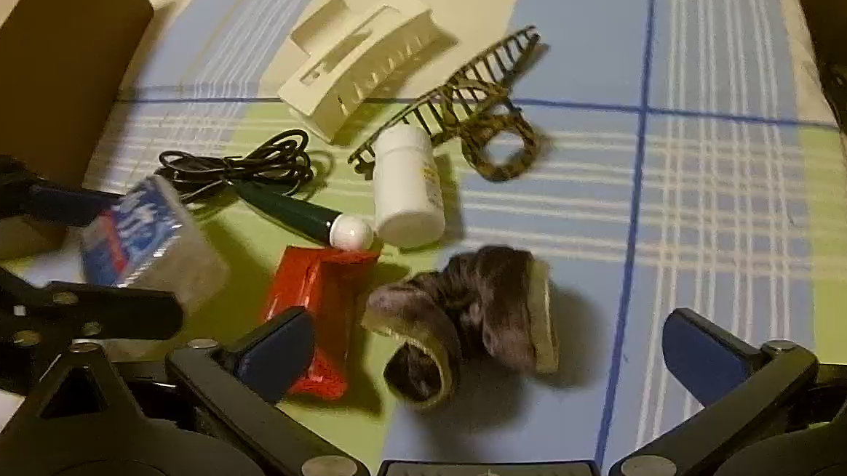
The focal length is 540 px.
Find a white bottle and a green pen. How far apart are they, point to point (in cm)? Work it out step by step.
White bottle: at (407, 184), depth ≈ 21.3 cm
Green pen: at (300, 214), depth ≈ 22.8 cm
Offset in the image plane ≈ 5.2 cm
Depth offset = 22.8 - 21.3 = 1.5 cm
Distance = √(offset in the image plane² + depth offset²) = √(5.2² + 1.5²) = 5.4 cm
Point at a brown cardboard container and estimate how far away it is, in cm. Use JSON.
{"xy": [46, 64], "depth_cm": 26.8}
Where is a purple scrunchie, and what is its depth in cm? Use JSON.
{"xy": [476, 320], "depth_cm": 16.7}
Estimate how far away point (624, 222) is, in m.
0.211
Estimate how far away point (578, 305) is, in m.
0.197
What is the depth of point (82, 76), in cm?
30.8
